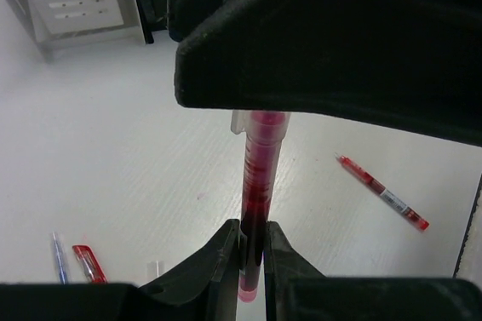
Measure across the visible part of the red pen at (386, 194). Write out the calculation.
Actual size ≈ 12.1 cm
Opposite edges: (337, 154), (426, 228)
Apparent size = √((426 − 337)² + (228 − 154)²) = 116 px
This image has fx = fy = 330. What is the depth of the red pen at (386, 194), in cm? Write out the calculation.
Depth = focal length × actual size / apparent size = 330 × 12.1 / 116 = 34.4 cm
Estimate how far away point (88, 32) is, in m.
0.360
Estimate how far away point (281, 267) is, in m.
0.091
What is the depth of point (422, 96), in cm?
7.2
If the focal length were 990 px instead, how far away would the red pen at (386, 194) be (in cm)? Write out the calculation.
Depth = focal length × actual size / apparent size = 990 × 12.1 / 116 = 103.3 cm
